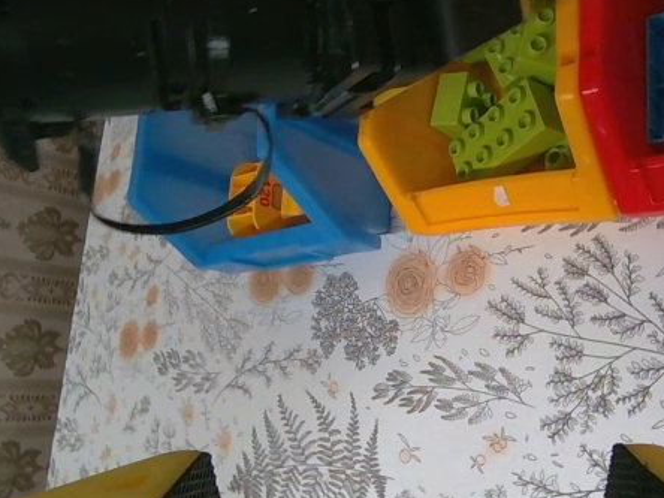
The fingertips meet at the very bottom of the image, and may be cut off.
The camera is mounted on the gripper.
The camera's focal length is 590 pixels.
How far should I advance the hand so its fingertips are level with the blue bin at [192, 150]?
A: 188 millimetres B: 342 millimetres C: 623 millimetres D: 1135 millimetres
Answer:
B
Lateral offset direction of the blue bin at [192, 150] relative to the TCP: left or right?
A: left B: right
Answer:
A
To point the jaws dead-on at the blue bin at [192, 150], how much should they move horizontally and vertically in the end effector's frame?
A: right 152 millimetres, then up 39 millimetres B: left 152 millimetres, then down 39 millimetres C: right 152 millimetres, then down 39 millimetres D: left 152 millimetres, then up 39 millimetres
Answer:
B
